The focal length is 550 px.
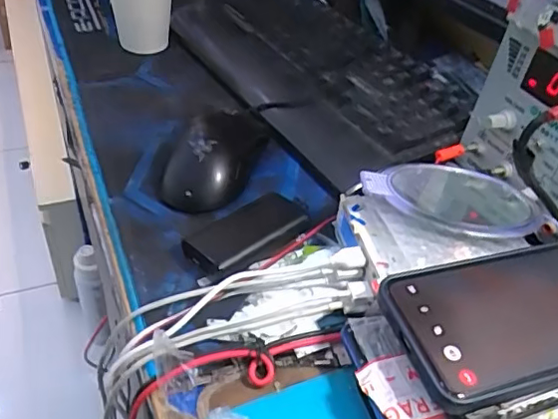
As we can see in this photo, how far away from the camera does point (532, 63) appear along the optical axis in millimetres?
406

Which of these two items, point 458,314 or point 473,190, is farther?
point 473,190

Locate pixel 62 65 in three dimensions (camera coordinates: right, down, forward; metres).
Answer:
(-0.236, -0.157, 0.601)

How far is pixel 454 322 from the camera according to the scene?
288 millimetres

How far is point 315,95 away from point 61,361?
3.595 ft

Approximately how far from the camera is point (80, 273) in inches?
45.38

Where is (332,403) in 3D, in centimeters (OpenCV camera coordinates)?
(3.0, 11.0, 31.4)

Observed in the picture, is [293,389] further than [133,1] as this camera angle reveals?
No

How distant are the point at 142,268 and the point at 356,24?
41.6cm

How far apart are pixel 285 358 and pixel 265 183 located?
168 mm

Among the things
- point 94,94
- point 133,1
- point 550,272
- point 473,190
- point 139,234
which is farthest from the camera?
point 133,1

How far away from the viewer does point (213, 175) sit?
442 millimetres

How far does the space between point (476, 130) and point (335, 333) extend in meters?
0.232

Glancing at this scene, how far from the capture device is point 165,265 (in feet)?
1.276

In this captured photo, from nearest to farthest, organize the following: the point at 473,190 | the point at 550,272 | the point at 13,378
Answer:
1. the point at 550,272
2. the point at 473,190
3. the point at 13,378

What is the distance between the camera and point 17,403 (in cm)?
129.3

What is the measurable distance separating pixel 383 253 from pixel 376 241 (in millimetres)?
15

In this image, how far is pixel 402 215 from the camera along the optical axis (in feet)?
1.173

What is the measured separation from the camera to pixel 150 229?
414 millimetres

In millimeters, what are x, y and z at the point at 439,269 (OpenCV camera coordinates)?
(92, 34, 314)

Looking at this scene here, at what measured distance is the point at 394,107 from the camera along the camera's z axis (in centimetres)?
52.1

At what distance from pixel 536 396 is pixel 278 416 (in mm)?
134

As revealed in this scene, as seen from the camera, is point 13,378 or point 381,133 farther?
point 13,378
